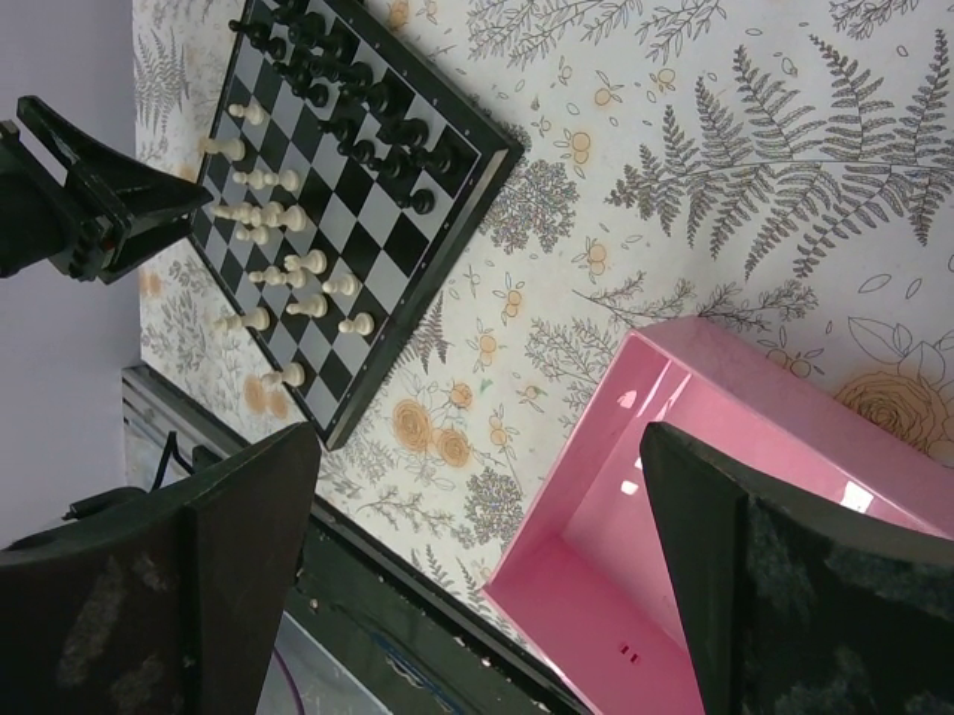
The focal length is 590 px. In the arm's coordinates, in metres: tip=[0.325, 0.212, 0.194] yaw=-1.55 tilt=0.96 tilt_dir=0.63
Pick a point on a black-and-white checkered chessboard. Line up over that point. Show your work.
Black-and-white checkered chessboard: at (403, 252)
Going straight down, the gripper lands at: (711, 363)
Offset right in the image ≈ -0.193 m
Offset up in the image ≈ 0.061 m
Image right, in the arm's axes = (cos(yaw), sin(yaw)) = (cos(-1.55), sin(-1.55)) = (0.021, -1.000)
Image up, in the arm's axes = (-sin(yaw), cos(yaw)) = (1.000, 0.021)
Move = offset right × image right + offset up × image up = -0.193 × (0.021, -1.000) + 0.061 × (1.000, 0.021) = (0.057, 0.194) m
New position = tip + move = (0.325, 0.212) + (0.057, 0.194) = (0.382, 0.406) m
Distance to move = √(0.057² + 0.194²) = 0.202 m
Already lined up (within 0.02 m)? 0.202 ≥ 0.02, so no
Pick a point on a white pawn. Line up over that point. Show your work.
White pawn: at (362, 323)
Going straight down, the gripper lands at: (711, 363)
Offset right in the image ≈ -0.233 m
Offset up in the image ≈ 0.013 m
Image right, in the arm's axes = (cos(yaw), sin(yaw)) = (cos(-1.55), sin(-1.55)) = (0.021, -1.000)
Image up, in the arm's axes = (-sin(yaw), cos(yaw)) = (1.000, 0.021)
Move = offset right × image right + offset up × image up = -0.233 × (0.021, -1.000) + 0.013 × (1.000, 0.021) = (0.008, 0.233) m
New position = tip + move = (0.325, 0.212) + (0.008, 0.233) = (0.333, 0.445) m
Distance to move = √(0.008² + 0.233²) = 0.233 m
Already lined up (within 0.02 m)? 0.233 ≥ 0.02, so no
